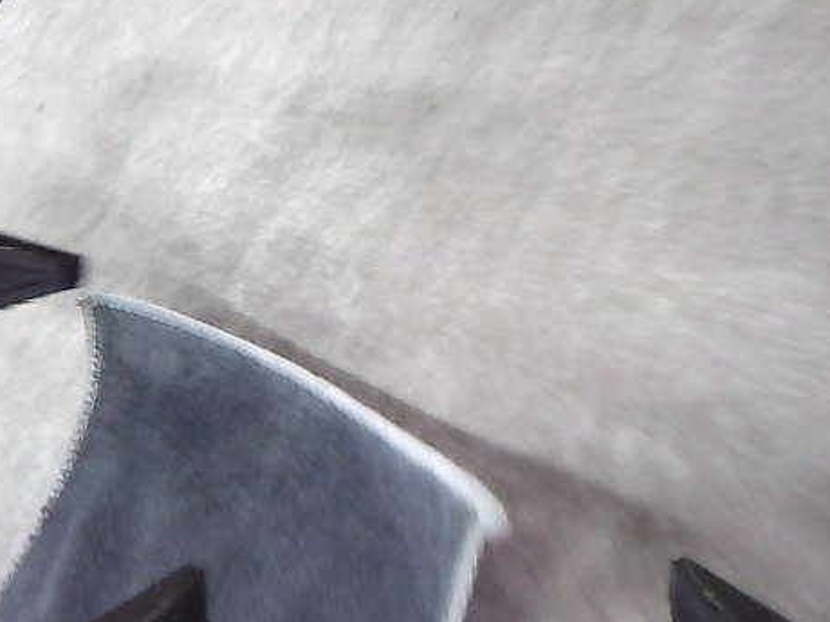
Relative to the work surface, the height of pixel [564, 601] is 0 inches.
